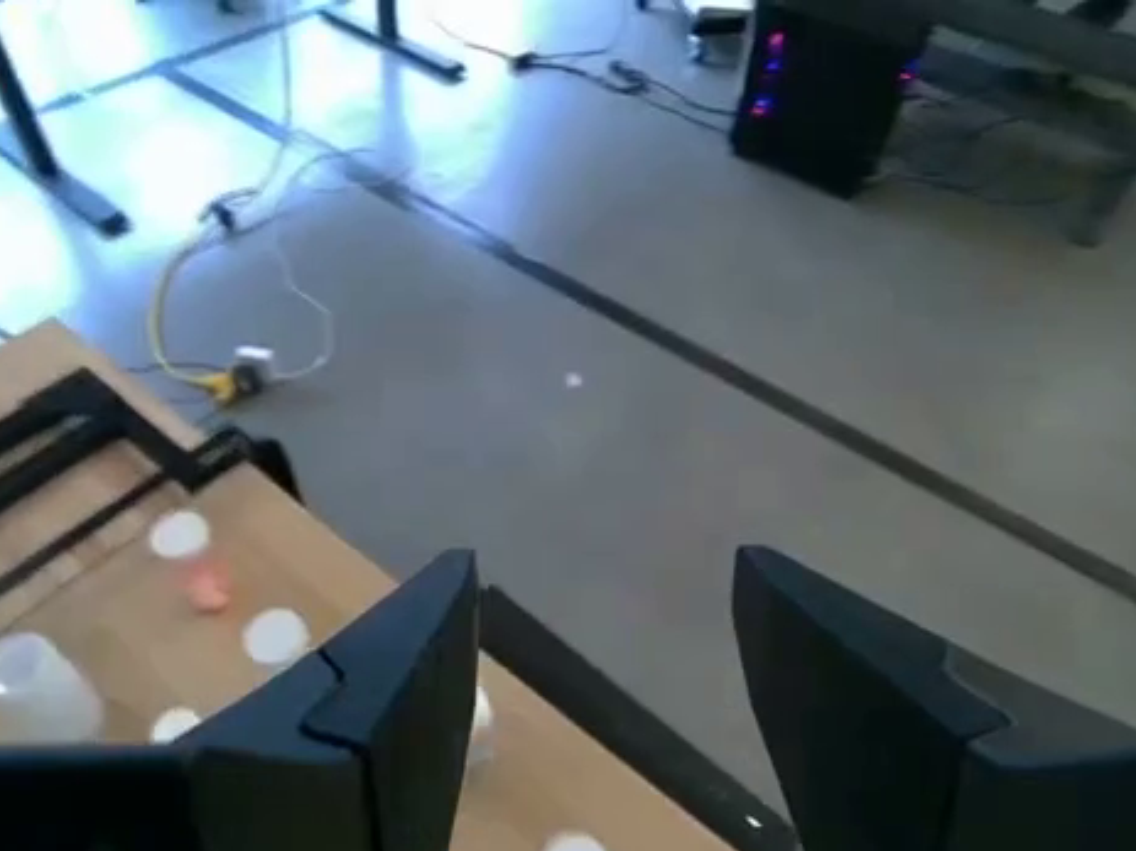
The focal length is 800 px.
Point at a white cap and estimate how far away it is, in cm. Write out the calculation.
Location: (180, 530)
Edges: (148, 534), (209, 534)
Apparent size = 209 - 148 = 61 px
Actual size ≈ 2.9 cm
Depth = focal length · actual size / apparent size = 800 · 2.9 / 61 = 38.0 cm
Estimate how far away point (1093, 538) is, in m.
1.749
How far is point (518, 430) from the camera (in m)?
1.864
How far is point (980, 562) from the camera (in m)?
1.685
